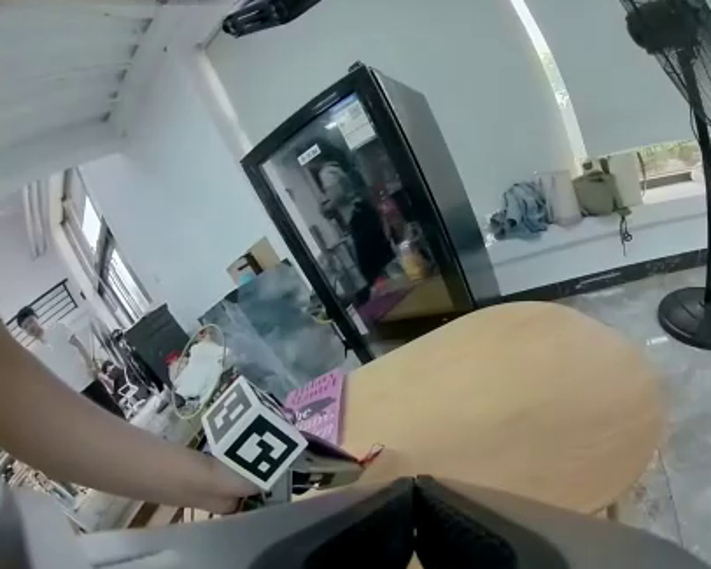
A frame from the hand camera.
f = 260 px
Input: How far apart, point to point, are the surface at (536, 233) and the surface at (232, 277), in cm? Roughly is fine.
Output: 214
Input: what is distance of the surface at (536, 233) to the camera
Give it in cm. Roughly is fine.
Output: 109
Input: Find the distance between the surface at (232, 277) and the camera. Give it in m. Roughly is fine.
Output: 2.18
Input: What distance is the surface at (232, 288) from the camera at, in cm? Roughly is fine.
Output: 223
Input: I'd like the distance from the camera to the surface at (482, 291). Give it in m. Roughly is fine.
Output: 0.71
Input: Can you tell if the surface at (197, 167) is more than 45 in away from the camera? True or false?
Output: true
